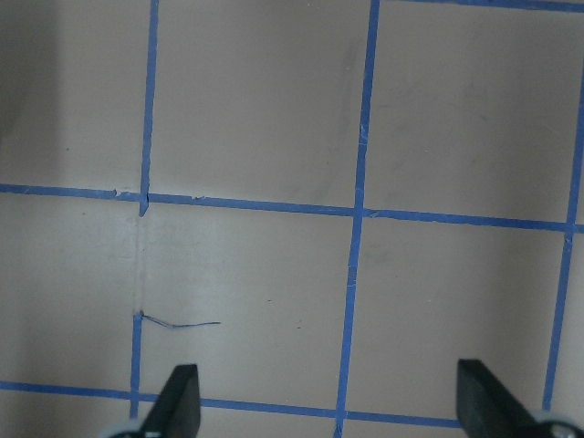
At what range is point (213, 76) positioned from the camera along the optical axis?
47.4cm

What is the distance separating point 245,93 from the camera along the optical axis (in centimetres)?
47.4

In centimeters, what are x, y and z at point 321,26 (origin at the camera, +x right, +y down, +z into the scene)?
(2.7, -20.9, 46.6)

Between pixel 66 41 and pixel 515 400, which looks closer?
pixel 515 400

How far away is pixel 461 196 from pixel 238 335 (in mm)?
302

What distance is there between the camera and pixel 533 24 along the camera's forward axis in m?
0.459

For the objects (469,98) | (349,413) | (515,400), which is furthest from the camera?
(349,413)

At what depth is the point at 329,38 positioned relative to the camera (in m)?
0.467

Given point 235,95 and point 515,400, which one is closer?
point 515,400

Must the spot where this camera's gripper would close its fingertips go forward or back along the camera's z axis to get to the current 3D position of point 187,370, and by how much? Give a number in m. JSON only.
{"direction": "back", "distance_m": 0.020}

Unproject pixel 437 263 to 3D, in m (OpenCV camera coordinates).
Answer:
(0.160, 0.054, 0.483)

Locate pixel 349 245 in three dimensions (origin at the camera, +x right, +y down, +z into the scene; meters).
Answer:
(0.060, 0.034, 0.485)

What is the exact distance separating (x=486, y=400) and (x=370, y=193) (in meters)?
0.366

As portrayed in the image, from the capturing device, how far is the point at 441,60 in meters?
0.466

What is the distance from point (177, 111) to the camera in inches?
18.83

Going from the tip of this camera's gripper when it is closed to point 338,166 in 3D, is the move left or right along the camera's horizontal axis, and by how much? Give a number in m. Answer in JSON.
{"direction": "right", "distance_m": 0.035}

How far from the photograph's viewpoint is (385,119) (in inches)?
18.60

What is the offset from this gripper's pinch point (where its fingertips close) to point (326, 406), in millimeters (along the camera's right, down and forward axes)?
(23, 166, 340)

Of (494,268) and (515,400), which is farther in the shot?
(494,268)

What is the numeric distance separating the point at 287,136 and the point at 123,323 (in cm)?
29.3

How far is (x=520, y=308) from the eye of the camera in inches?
19.09

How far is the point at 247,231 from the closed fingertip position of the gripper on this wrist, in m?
0.337

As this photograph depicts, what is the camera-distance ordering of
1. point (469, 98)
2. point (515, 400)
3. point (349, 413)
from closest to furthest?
point (515, 400) → point (469, 98) → point (349, 413)

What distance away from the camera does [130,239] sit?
0.491 meters

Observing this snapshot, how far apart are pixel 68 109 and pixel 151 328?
0.885 ft

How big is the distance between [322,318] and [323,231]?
10.3cm

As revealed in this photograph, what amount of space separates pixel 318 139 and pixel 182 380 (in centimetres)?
37.6
